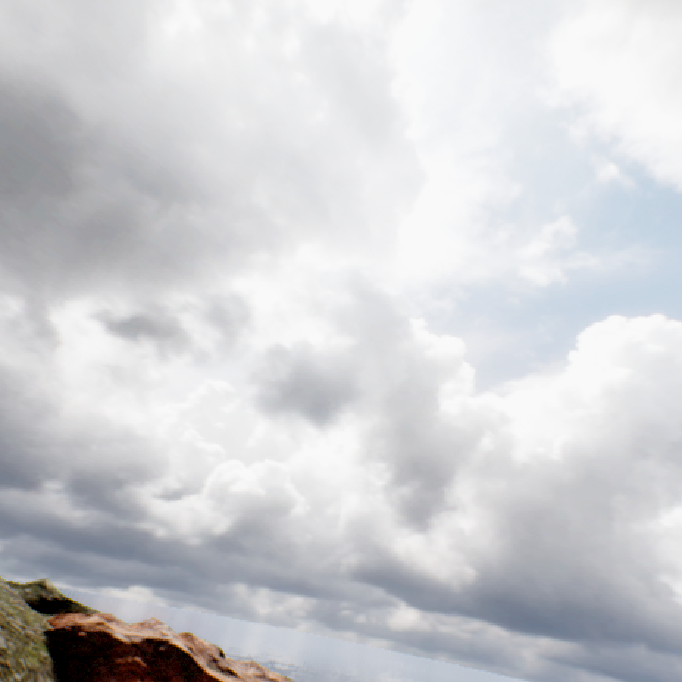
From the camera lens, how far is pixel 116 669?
118 ft

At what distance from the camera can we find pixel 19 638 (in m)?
33.5

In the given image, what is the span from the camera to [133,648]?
37.3 metres

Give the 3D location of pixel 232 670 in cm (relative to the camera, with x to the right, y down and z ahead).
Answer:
(-1246, 3857, 5334)

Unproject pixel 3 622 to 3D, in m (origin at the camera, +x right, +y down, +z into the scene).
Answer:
(-24.08, 20.31, 33.40)

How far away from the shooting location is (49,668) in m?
33.7

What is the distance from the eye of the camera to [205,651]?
52471mm

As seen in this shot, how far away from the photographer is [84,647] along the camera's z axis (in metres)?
36.4

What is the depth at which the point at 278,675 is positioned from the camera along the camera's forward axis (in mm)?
59402

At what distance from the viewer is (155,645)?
37802 mm

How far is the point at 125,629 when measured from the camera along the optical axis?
43891 mm

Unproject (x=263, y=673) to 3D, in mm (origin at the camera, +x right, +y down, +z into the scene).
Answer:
(-9468, 41496, 56775)
